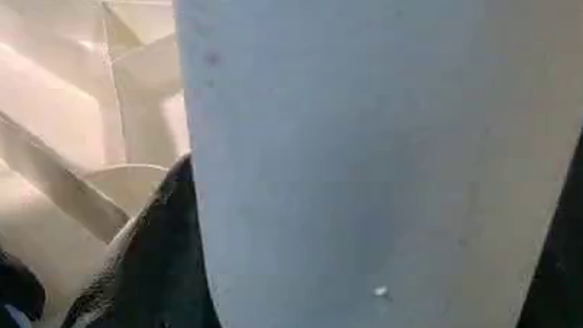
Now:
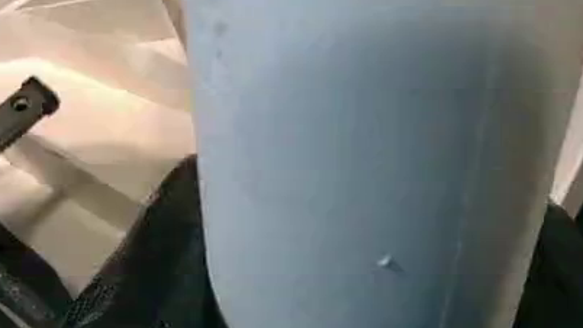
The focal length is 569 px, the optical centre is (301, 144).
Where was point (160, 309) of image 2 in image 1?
on the gripper
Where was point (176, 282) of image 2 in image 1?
on the gripper
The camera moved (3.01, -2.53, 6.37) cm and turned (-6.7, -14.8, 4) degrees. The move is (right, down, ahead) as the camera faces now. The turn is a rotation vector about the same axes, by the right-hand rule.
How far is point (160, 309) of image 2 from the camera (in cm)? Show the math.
Same point in image 1: it moves with the camera, so can't triangulate
Depth ≈ 6.4 cm
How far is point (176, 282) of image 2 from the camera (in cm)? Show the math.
Same point in image 1: it moves with the camera, so can't triangulate
Depth ≈ 6.8 cm
